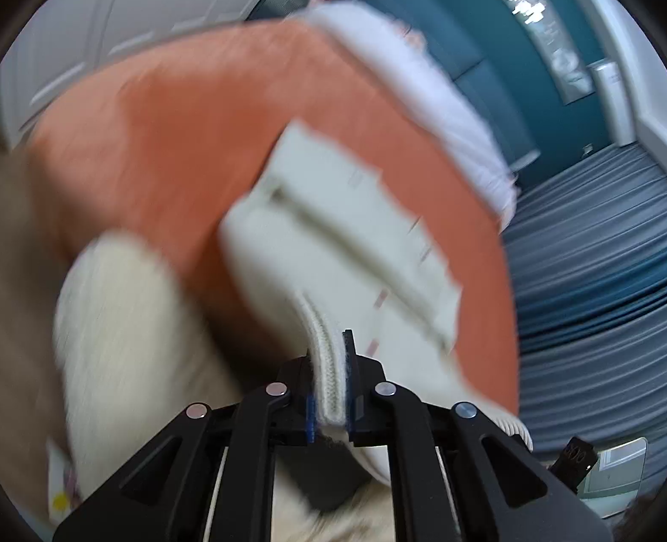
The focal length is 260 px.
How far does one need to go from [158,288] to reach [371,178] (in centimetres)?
44.1

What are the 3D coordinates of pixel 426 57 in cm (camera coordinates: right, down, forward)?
(61.2, -139.3, 120.4)

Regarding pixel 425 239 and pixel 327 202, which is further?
pixel 425 239

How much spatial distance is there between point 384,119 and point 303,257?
653 mm

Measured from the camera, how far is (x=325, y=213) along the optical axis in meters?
0.363

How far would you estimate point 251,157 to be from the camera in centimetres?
31.4

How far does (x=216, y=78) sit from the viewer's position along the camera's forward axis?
1.010 ft

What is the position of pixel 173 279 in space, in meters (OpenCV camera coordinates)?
(-0.146, 0.007, 0.208)

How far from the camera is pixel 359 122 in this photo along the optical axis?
58.7 centimetres

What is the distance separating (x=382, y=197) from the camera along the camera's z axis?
1.649 ft

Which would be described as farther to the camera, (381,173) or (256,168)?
(381,173)

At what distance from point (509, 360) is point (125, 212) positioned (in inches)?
50.83

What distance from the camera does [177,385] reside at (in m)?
0.161

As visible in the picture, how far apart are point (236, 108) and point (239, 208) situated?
0.605ft

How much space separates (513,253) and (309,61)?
2096 mm

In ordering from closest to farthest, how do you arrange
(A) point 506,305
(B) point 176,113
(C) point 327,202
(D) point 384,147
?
(B) point 176,113 → (C) point 327,202 → (D) point 384,147 → (A) point 506,305

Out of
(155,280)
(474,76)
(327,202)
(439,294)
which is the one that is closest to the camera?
(155,280)

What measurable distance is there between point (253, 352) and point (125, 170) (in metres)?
0.230

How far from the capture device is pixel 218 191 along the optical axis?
26.7cm

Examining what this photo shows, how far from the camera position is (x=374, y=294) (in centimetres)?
38.6

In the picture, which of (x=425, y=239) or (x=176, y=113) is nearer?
(x=176, y=113)

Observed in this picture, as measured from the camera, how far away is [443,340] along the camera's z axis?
18.67 inches

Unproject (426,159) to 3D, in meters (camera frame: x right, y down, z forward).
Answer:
(0.349, -0.420, 0.878)
